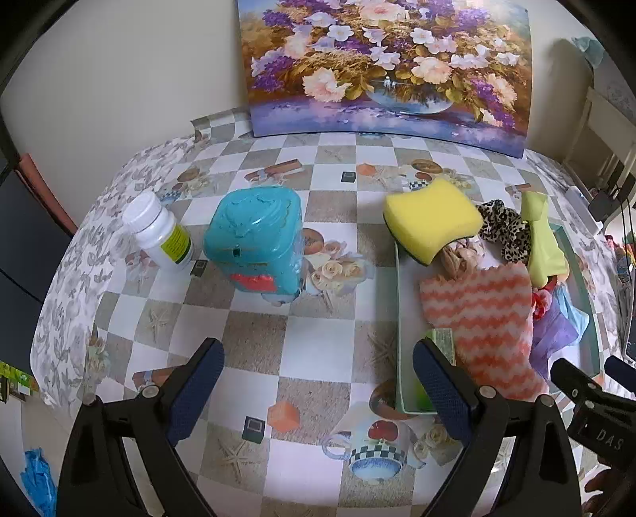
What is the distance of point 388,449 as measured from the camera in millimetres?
165

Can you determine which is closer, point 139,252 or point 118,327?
point 118,327

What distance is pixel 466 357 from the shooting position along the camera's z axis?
164mm

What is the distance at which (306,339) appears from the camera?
0.227 meters

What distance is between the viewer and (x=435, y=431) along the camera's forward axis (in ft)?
0.548

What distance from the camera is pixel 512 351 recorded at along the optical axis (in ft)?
0.436

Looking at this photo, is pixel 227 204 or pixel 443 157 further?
pixel 443 157

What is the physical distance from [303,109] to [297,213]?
320mm

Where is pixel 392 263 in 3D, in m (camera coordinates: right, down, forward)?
(0.083, -0.011, 0.259)

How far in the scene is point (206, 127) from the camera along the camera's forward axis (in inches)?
18.34

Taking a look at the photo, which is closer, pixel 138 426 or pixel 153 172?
pixel 138 426

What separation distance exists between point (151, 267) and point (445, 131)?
0.563 metres

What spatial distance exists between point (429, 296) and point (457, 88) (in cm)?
40.8

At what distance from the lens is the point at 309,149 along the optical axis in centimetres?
38.8

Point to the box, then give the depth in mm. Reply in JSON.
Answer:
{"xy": [254, 243], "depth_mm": 183}

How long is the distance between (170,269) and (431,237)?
0.995 ft

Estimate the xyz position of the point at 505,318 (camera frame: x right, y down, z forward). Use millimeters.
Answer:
(152, 37, 152)

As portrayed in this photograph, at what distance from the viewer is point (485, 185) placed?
312mm
